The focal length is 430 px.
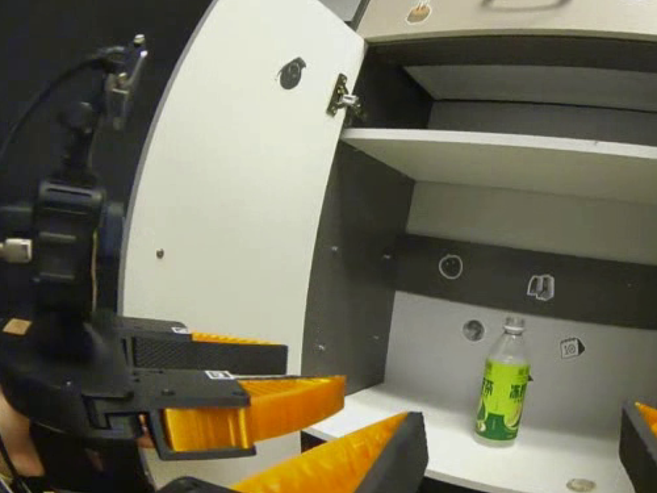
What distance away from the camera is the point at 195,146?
1.236 feet

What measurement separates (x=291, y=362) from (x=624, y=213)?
1.725ft

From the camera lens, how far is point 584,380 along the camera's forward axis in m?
0.515

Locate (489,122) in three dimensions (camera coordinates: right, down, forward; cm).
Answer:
(26.7, -24.6, 65.7)

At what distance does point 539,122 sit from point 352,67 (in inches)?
13.20

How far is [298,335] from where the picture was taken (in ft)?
1.725

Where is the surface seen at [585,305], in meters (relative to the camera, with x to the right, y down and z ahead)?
(0.366, 0.105, 0.521)

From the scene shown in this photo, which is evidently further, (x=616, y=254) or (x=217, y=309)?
(x=616, y=254)

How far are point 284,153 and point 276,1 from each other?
0.195 meters

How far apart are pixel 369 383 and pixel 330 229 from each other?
315mm

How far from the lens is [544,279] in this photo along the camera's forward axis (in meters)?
0.562

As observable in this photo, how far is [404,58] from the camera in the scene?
548mm

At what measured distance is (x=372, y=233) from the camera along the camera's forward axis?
2.077 feet

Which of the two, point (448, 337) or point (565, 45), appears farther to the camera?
point (448, 337)

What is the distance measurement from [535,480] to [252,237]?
45.0cm

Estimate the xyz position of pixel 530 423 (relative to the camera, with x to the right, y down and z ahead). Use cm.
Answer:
(28.7, 32.7, 55.3)

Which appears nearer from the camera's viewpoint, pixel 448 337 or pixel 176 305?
pixel 176 305

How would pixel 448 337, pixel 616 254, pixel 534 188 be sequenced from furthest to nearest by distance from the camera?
pixel 448 337
pixel 534 188
pixel 616 254

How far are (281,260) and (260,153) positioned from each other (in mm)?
138

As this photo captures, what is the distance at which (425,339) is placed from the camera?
675 mm

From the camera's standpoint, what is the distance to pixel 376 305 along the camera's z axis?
66.7 centimetres

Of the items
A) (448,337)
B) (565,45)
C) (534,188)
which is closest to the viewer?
(565,45)

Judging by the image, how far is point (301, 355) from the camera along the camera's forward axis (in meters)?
0.534
